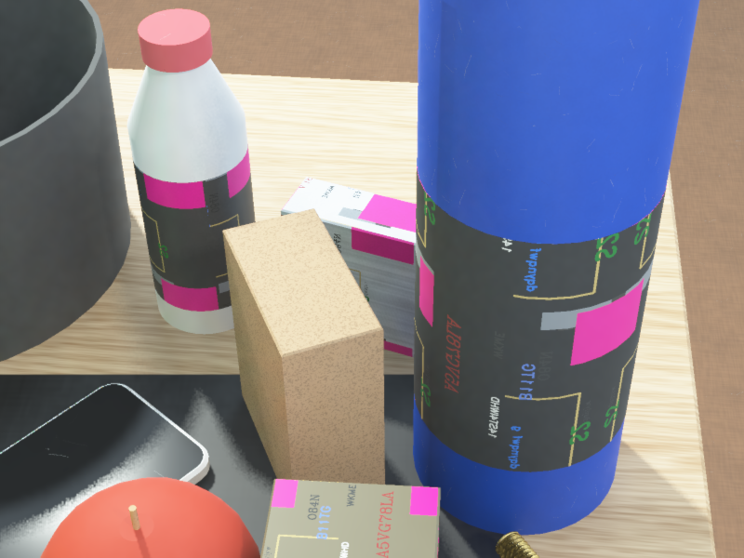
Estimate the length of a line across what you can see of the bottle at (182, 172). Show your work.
Physical size: about 5.0 cm
Edge pixels: (136, 177), (249, 165)
Size in the image = sqrt((249 - 136)^2 + (177 - 165)^2) = 114 px
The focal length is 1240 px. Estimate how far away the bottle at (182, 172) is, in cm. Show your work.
Distance from the camera = focal length * physical size / size in the image = 1240 * 5.0 / 114 = 54.4 cm
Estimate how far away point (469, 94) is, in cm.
38.1
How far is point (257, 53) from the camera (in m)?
2.38
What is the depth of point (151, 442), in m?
0.54
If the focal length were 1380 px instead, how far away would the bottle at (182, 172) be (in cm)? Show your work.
Distance from the camera = focal length * physical size / size in the image = 1380 * 5.0 / 114 = 60.5 cm
